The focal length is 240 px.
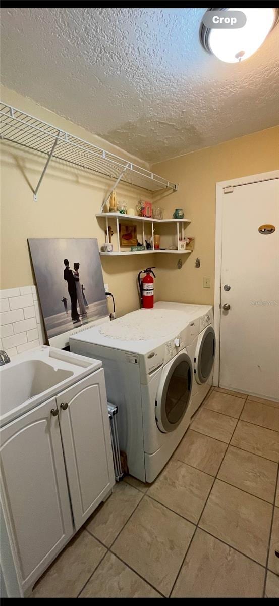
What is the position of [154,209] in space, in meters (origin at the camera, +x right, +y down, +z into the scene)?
(0.15, -0.98, 2.49)

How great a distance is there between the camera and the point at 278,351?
2059mm

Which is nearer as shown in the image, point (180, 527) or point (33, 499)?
point (33, 499)

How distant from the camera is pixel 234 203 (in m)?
2.05

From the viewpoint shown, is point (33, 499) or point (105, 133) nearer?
point (33, 499)

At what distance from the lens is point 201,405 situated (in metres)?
2.16

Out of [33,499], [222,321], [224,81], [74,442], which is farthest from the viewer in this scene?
[222,321]

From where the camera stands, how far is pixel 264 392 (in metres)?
2.20

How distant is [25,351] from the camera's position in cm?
141

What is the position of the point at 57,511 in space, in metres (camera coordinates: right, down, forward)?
(-0.35, 0.90, 1.02)

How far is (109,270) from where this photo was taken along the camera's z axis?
2053mm

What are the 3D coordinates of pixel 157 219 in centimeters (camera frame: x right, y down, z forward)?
(18, -83, 237)

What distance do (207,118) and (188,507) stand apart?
2421 mm

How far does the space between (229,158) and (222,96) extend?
67 cm

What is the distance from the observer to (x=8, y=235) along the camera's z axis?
1304 mm

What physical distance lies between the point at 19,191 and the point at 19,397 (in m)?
1.14

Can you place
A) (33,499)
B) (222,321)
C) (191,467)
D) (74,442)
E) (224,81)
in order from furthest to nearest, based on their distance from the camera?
(222,321) > (191,467) > (224,81) > (74,442) > (33,499)

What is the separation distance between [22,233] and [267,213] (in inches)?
71.9

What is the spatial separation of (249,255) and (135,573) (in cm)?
210

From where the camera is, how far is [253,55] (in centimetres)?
111

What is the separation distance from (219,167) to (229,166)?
0.28 ft

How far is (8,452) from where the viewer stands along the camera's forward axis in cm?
82

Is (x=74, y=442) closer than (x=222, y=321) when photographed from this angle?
Yes
